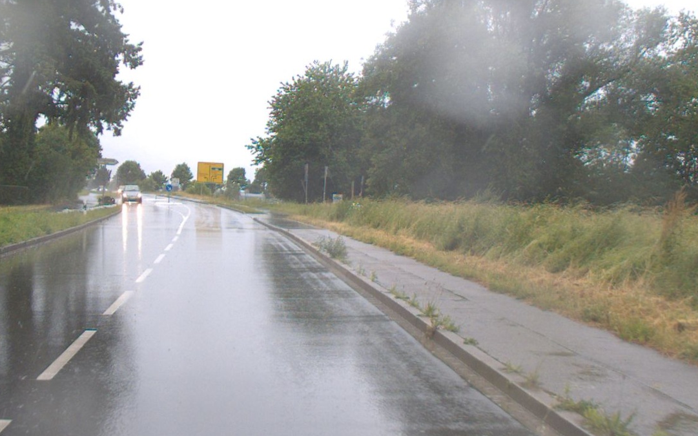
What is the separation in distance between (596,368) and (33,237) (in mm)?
21866

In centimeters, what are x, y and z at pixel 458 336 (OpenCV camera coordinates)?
(110, 115, 1071)

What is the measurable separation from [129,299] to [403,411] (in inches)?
319

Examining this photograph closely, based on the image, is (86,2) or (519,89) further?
(519,89)

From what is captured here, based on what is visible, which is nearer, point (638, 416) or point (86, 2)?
point (638, 416)

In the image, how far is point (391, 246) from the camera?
26643 mm

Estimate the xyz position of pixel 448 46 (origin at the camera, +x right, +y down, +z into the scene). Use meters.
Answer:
(6.92, -11.51, 73.62)

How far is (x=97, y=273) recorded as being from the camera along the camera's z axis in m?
59.9

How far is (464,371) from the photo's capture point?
977 centimetres

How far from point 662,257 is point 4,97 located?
5760 centimetres

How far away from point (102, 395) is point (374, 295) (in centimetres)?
831

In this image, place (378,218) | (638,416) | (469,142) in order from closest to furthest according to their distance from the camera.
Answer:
(638,416) → (378,218) → (469,142)

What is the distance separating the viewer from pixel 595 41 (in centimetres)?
6890

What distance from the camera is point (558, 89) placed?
7299cm

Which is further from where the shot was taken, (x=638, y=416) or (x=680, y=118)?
(x=680, y=118)

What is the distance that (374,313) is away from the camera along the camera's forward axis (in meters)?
13.4

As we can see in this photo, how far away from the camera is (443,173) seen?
230 ft

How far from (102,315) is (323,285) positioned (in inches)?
419

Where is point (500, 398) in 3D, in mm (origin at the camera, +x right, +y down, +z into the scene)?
(1171, 1336, 8251)

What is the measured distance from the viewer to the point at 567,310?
523 inches

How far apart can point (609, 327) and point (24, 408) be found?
6.93 meters

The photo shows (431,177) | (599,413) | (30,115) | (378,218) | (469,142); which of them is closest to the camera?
(599,413)

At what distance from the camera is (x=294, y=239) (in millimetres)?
32226
